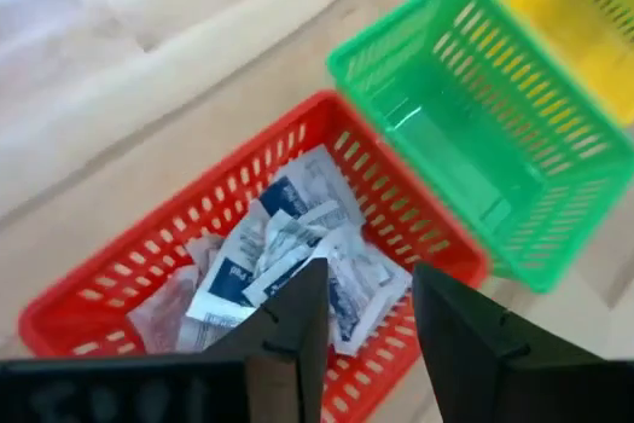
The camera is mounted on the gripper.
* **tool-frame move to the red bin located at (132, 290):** left: 4.1 in, then down: 1.6 in, then forward: 2.2 in
